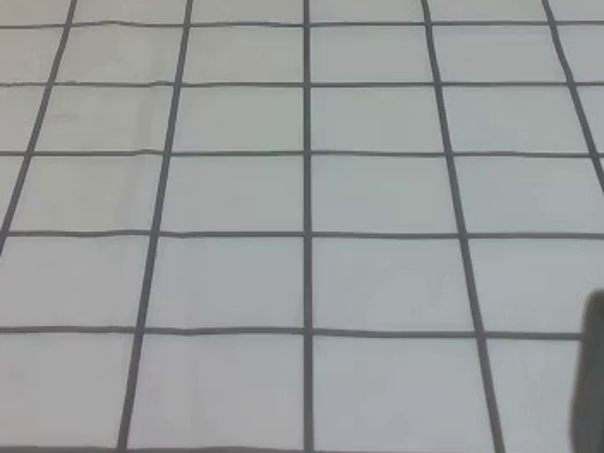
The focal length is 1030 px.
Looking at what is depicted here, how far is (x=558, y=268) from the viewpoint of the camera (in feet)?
1.012

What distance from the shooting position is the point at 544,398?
0.276 metres

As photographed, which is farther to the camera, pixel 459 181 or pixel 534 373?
pixel 459 181

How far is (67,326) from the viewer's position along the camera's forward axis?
29.2 centimetres

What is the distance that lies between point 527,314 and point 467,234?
34 millimetres

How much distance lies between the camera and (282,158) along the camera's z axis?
344mm

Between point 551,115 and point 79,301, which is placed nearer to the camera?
point 79,301

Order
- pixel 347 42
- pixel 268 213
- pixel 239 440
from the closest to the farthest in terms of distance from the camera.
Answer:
1. pixel 239 440
2. pixel 268 213
3. pixel 347 42

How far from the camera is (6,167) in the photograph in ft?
1.118

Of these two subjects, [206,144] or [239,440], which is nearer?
[239,440]

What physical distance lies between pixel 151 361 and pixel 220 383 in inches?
0.81

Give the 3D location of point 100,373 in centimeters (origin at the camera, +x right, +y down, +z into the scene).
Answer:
(-5.4, 4.0, 28.0)

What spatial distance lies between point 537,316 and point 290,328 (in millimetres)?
69

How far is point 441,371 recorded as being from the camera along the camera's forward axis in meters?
0.281

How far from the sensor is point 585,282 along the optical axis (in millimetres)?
305

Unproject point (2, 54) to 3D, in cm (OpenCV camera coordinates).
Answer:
(-11.4, -6.6, 38.8)

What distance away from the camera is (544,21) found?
1.317 feet

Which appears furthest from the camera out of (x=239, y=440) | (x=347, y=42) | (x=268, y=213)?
(x=347, y=42)

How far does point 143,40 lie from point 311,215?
0.384ft

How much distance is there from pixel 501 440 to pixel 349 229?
0.272ft

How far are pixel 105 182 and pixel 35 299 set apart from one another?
52mm

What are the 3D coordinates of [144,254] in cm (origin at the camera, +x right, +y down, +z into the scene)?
(-4.7, 0.9, 31.2)

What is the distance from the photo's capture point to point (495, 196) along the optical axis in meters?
0.330
